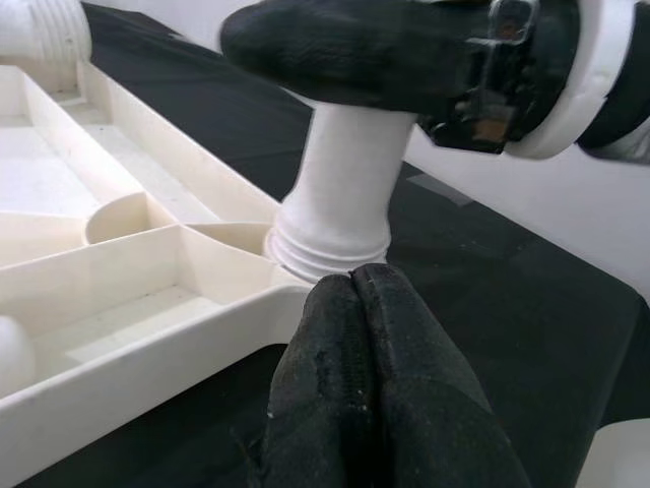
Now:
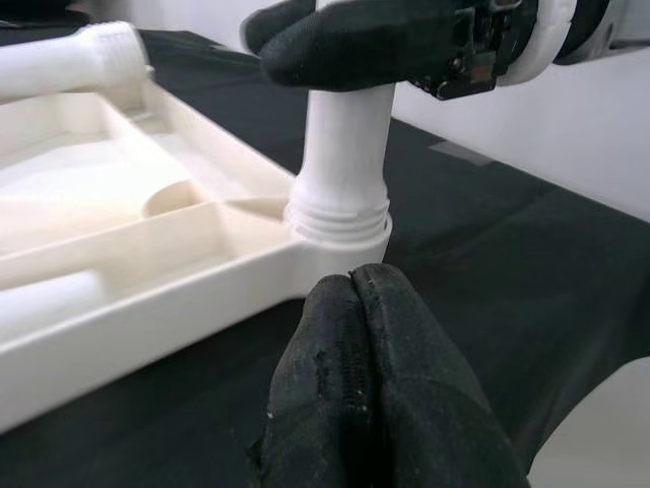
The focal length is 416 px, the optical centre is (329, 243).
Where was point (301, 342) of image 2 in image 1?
on the gripper
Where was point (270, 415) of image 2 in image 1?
on the gripper
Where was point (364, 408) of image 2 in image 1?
on the gripper
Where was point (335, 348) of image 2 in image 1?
on the gripper
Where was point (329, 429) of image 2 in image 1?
on the gripper
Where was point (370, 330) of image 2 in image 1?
on the gripper
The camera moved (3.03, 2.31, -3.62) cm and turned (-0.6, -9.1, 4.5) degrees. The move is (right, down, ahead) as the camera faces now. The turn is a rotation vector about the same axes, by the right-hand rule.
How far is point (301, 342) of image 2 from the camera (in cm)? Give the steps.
Same point in image 1: it moves with the camera, so can't triangulate
Depth by eye ≈ 7.1 cm
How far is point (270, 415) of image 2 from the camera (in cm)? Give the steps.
Same point in image 1: it moves with the camera, so can't triangulate
Depth by eye ≈ 6.4 cm
